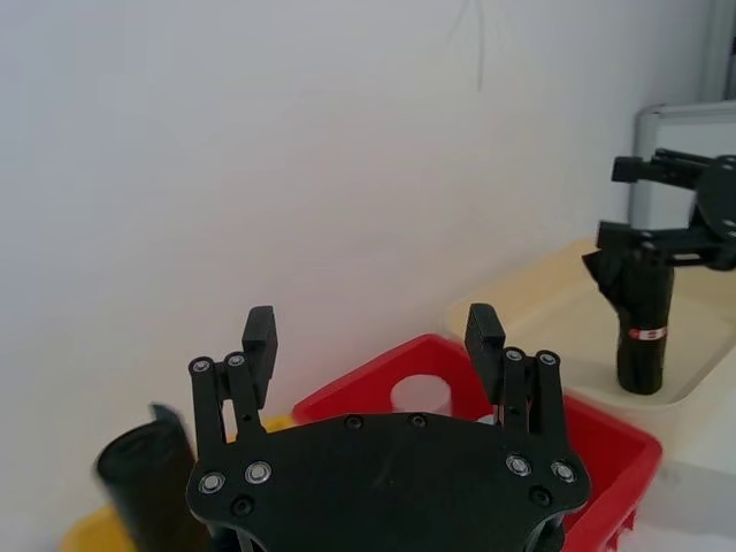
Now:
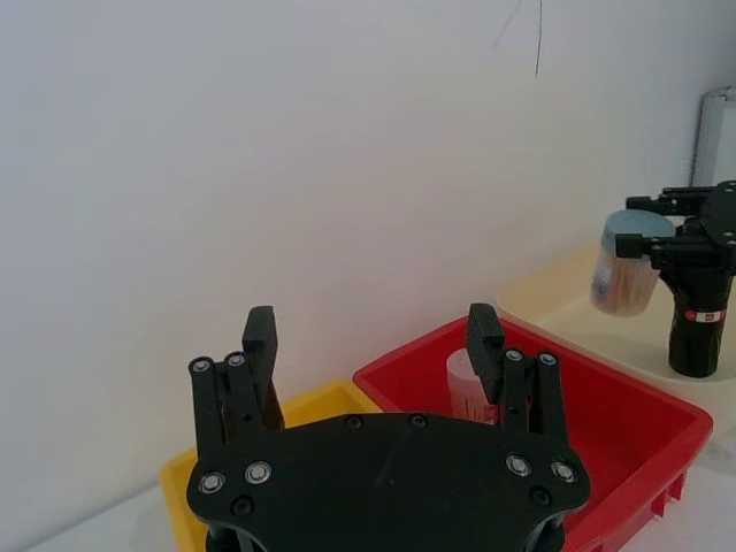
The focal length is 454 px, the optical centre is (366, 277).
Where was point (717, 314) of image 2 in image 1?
[659, 331]
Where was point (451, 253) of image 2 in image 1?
[393, 273]
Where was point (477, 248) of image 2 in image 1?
[422, 267]
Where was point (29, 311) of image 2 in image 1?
out of view
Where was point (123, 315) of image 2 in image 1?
out of view
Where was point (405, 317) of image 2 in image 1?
[346, 343]
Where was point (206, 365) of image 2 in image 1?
on the gripper
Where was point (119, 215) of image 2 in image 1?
out of view
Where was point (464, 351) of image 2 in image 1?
[406, 380]
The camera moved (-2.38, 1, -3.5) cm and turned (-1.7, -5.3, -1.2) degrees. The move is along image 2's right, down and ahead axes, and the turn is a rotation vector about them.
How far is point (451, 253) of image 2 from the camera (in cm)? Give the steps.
Same point in image 1: (393, 273)
Lens distortion: small
Without the rotation = (393, 273) rotated by (1.7, 5.3, 1.2) degrees = (436, 260)
Disparity in x = 436 − 451 = -15 px
Pixels from centre = 436 − 366 = 70 px
Depth = (focal length × move right − pixels from centre × move ahead) ÷ disparity = (454 × (-2.38) − 70 × (-3.5)) ÷ (-15) = (-1080.52 − (-245)) ÷ (-15) = -835.52 ÷ (-15) = 55.7 cm
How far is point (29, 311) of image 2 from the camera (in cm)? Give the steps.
Same point in image 1: out of view, so can't triangulate
Estimated depth ≈ 34.7 cm
